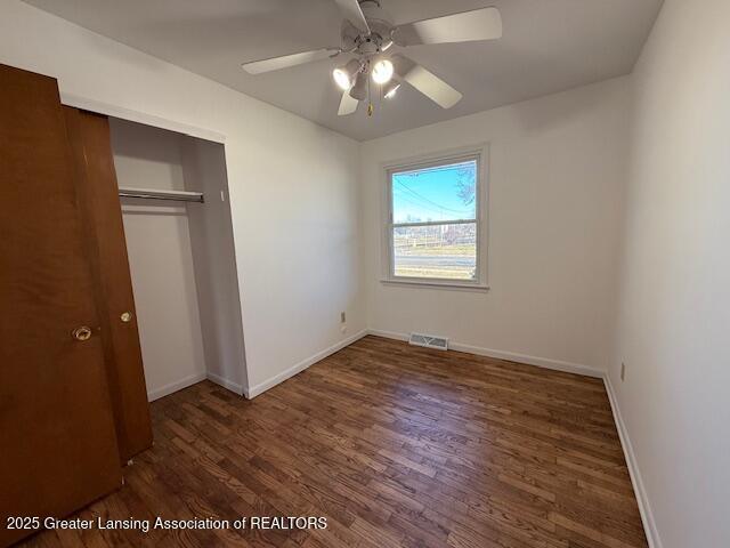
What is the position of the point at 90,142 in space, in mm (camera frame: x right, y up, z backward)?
(-1584, 761, -1678)

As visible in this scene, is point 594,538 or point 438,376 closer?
point 594,538

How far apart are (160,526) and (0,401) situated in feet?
3.00

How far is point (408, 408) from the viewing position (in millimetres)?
2334

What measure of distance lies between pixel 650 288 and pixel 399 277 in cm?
242

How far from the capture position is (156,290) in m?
2.51

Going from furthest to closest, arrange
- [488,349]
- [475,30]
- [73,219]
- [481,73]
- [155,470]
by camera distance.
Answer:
[488,349]
[481,73]
[155,470]
[73,219]
[475,30]

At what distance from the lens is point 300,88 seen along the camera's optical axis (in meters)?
2.30

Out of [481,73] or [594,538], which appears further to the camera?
[481,73]

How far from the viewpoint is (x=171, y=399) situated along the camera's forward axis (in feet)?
8.39

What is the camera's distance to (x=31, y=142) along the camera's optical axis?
1.31 m

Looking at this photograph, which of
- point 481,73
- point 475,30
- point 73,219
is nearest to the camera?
point 475,30

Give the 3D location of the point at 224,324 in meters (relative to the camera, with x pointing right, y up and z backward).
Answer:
(-1.29, -0.46, -2.66)

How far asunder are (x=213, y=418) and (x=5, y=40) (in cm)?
246

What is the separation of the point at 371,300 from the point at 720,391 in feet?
10.8

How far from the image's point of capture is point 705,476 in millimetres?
897

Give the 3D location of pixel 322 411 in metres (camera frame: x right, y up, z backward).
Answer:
(-0.34, -1.10, -2.33)

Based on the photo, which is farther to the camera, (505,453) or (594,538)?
(505,453)

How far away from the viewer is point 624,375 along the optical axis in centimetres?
197

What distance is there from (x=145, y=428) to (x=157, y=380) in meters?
0.74

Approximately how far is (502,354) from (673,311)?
6.64 feet

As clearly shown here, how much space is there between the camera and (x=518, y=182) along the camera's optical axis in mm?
2832

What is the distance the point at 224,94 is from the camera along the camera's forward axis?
2.29 metres
